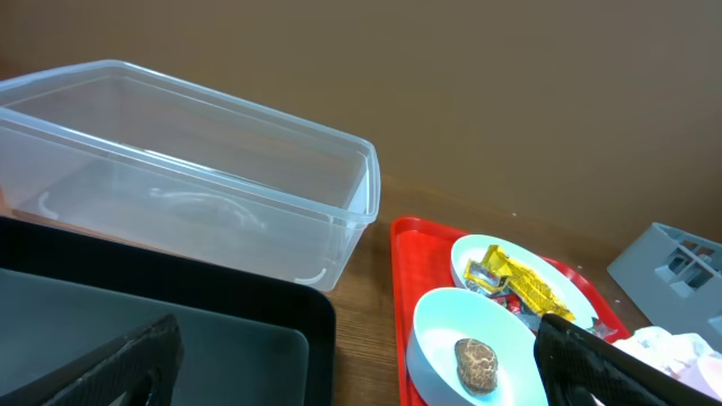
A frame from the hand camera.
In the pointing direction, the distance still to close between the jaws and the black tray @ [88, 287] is 14.1 centimeters.
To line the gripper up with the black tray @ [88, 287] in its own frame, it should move 20.0 centimeters left and 10.0 centimeters down.
